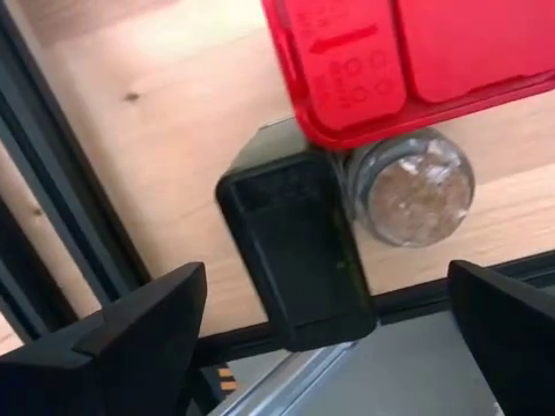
For the red-lidded blocky spice container @ (430, 58) to get to the black boxy tin @ (295, 249), it must be dragged across the image to the left.
the on-screen vertical direction for getting the red-lidded blocky spice container @ (430, 58) to the black boxy tin @ (295, 249) is down
